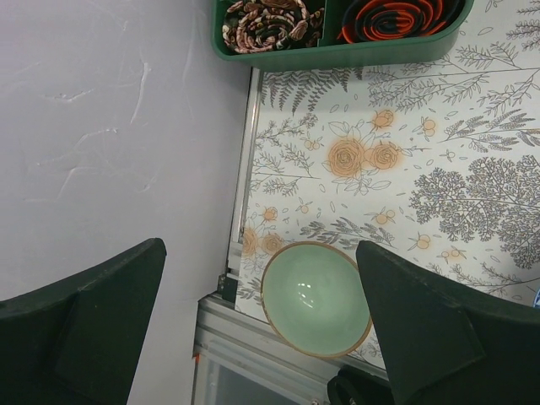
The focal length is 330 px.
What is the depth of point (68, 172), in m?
0.272
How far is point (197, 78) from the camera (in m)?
0.378
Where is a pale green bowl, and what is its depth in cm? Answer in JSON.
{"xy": [312, 291], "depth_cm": 37.1}
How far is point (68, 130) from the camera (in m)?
0.265
